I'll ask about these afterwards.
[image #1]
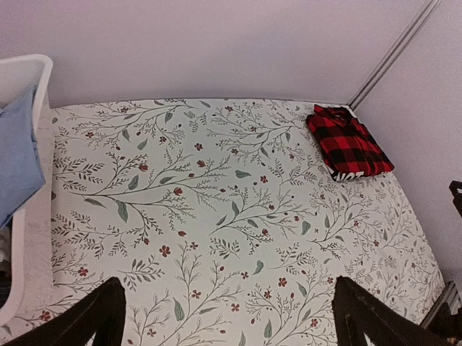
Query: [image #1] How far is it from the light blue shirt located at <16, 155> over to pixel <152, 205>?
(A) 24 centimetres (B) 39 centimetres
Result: A
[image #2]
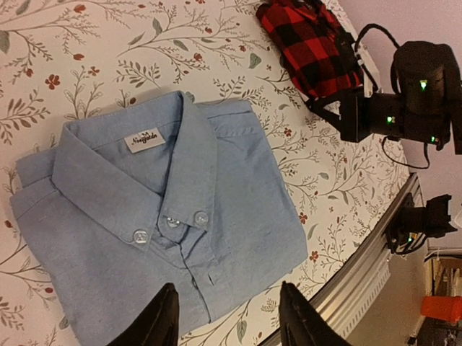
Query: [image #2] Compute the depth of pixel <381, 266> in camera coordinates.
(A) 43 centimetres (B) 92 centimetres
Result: A
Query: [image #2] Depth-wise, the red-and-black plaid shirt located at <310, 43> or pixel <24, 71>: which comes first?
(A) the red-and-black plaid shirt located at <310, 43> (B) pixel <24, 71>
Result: B
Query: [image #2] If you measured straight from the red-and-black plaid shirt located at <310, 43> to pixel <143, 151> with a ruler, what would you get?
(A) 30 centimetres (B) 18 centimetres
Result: A
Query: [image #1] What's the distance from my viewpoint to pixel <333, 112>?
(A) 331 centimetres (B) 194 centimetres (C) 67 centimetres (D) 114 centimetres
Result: C
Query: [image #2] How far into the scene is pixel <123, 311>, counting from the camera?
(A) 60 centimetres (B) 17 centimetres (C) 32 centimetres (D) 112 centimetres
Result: B
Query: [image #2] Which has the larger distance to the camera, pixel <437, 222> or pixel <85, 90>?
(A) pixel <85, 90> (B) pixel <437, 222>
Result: B
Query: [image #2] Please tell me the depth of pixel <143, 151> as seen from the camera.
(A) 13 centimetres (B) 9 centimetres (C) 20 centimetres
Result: C
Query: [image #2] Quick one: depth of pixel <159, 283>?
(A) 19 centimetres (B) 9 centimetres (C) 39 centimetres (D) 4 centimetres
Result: A
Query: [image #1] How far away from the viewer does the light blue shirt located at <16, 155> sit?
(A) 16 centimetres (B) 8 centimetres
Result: A
